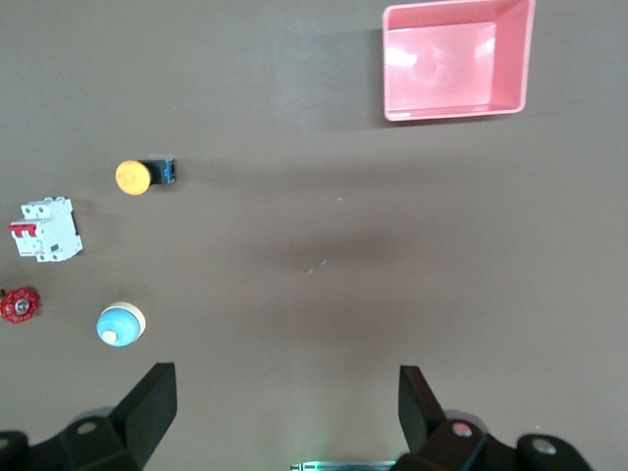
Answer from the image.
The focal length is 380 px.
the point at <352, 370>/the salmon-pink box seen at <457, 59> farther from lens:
point at <352, 370>
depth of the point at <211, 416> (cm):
62.6
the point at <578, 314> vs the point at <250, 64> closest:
point at <250, 64>
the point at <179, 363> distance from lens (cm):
59.4
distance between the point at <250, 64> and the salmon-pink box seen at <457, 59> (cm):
24.5
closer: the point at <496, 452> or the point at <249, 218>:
point at <496, 452>
